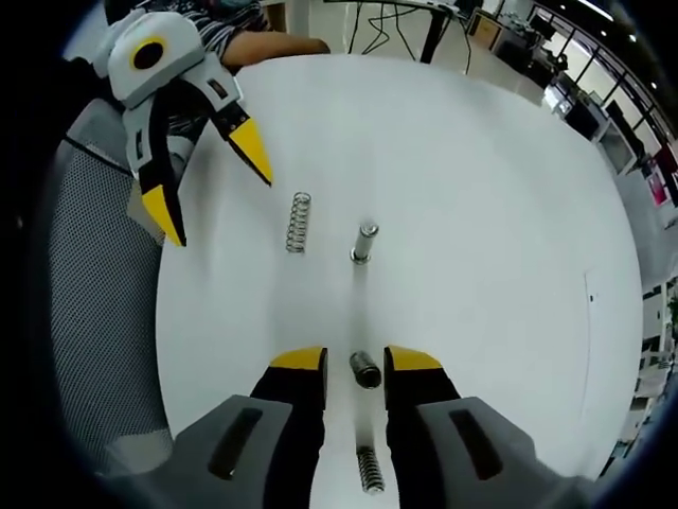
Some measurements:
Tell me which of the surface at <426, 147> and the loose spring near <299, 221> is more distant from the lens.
surface at <426, 147>
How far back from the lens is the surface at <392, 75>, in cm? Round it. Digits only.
30
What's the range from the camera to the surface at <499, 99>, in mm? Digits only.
314
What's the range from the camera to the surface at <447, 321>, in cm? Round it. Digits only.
18
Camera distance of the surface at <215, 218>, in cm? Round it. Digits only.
20
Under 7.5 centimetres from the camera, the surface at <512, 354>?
No
